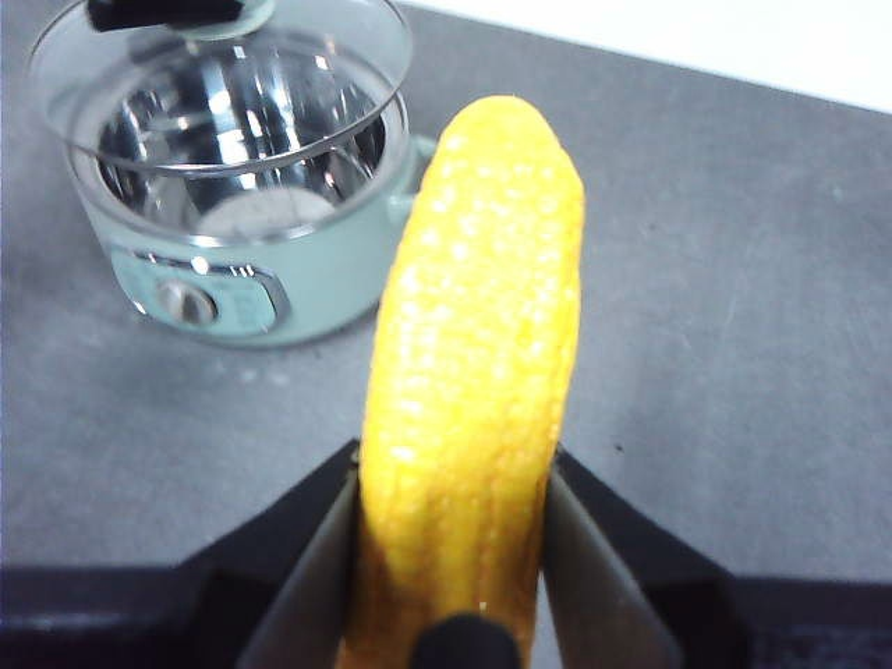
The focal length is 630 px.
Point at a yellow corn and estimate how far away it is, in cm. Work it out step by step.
Location: (474, 364)
Edge pixels: (370, 374), (565, 404)
Apparent size = sqrt((565 - 370)**2 + (404 - 374)**2) = 197 px
Real size ~ 3.3 cm
Depth = focal length * real size / apparent size = 630 * 3.3 / 197 = 10.6 cm
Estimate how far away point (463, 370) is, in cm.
10.0
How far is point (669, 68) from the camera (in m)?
0.778
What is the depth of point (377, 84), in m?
0.497
